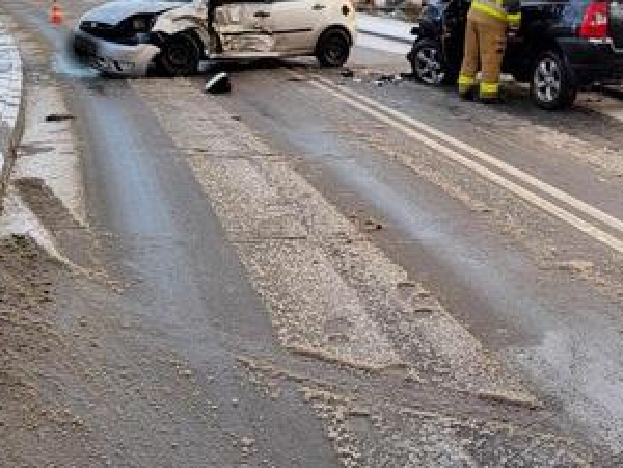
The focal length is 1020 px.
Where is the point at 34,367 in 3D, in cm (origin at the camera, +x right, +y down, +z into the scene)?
(-114, 56, 447)

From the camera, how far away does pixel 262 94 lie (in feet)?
41.3

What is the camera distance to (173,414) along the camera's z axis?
3996 mm

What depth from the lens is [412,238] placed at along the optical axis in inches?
253

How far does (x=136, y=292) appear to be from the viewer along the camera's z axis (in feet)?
17.8

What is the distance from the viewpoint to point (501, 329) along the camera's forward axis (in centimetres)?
482

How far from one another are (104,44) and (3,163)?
5763 millimetres

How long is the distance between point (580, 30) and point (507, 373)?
25.2 ft

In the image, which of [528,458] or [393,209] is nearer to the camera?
[528,458]

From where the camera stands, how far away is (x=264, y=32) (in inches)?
572

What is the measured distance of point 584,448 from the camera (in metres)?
3.60

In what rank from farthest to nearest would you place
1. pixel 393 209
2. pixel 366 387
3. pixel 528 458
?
pixel 393 209, pixel 366 387, pixel 528 458

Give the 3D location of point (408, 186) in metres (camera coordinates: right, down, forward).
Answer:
(0.75, -0.37, 7.83)

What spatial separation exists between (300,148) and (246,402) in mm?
5406

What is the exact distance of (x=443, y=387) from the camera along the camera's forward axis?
415cm

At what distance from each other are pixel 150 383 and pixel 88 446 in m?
0.57

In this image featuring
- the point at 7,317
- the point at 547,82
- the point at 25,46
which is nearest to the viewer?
the point at 7,317

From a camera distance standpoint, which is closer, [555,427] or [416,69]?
[555,427]

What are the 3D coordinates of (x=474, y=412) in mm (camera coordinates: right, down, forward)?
(632, 696, 3907)

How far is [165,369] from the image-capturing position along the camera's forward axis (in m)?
4.44

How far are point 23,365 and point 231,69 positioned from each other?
10863 millimetres

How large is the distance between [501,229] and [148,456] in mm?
3509
